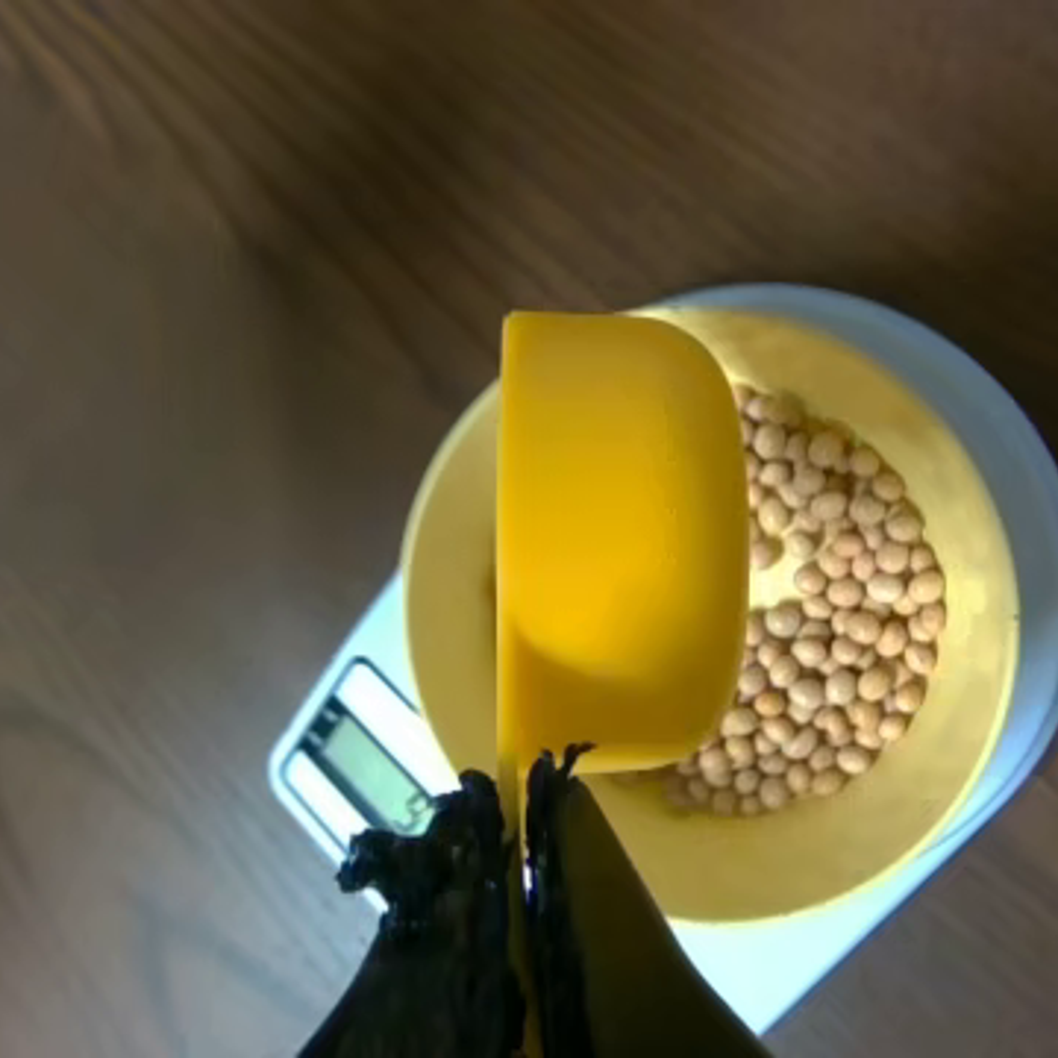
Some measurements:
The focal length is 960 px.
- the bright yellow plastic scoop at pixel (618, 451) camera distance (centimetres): 11.7
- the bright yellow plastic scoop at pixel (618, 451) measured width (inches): 1.2
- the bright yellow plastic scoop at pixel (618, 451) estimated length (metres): 0.058
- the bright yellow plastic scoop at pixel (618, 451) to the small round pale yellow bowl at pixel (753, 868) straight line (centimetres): 11.6
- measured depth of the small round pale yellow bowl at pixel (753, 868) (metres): 0.193
